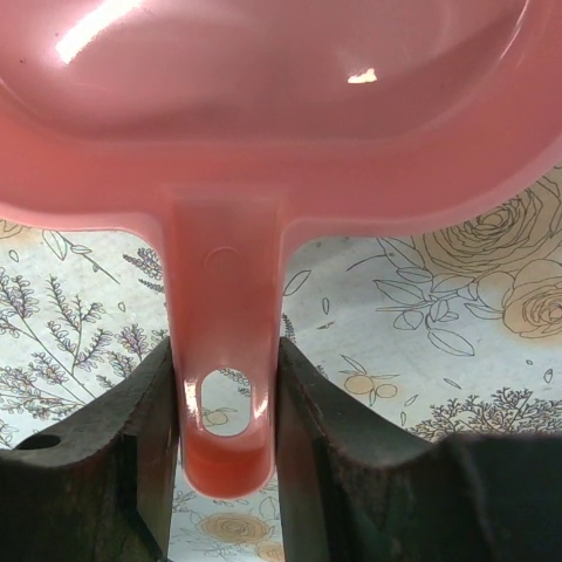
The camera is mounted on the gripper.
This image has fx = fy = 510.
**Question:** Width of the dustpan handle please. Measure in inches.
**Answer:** 1.0 inches

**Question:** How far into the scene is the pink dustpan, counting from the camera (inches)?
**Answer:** 4.9 inches

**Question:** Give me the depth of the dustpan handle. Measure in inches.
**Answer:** 4.4 inches

